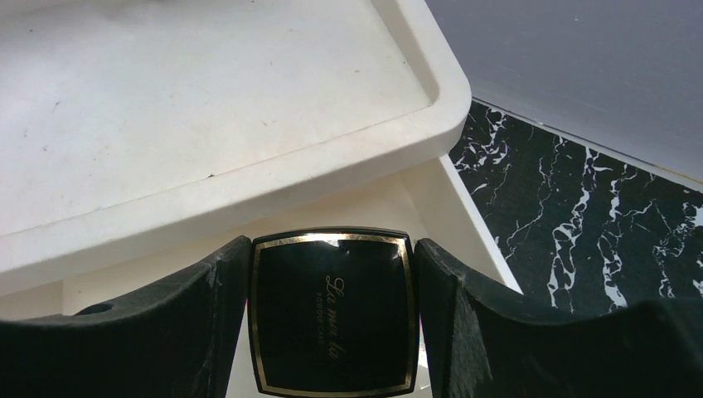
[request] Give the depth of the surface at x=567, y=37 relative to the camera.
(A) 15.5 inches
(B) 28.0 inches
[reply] A
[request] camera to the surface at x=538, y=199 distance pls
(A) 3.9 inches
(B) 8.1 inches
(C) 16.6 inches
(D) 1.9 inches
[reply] C
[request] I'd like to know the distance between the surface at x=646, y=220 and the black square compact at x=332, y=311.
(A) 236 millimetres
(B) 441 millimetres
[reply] B
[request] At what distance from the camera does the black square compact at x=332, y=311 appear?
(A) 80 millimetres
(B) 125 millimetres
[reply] B
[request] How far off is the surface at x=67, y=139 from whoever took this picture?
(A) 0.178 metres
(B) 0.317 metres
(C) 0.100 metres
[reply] A
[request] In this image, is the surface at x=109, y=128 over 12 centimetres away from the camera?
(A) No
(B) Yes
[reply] B
